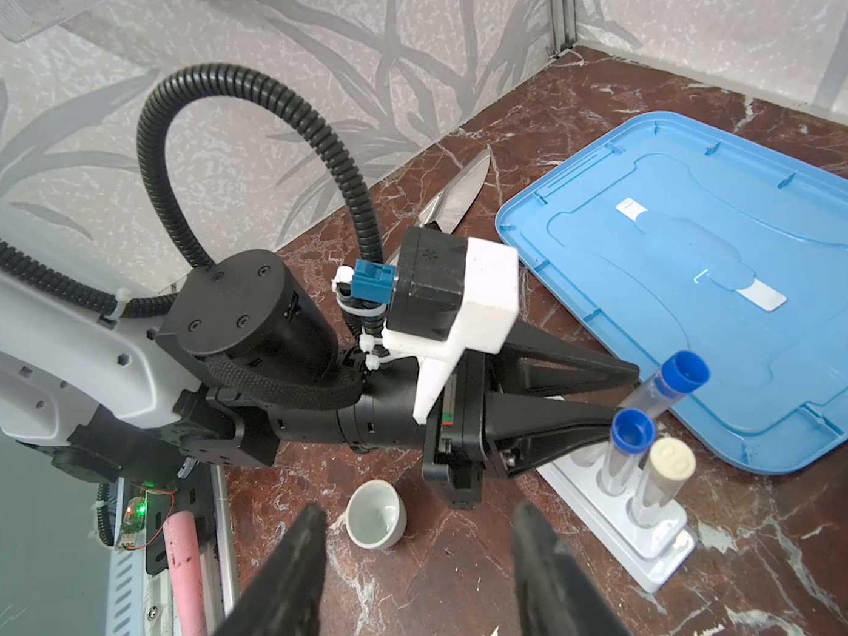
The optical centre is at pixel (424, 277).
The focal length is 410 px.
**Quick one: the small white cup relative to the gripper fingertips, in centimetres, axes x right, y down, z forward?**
-2.9, 12.0, 23.6

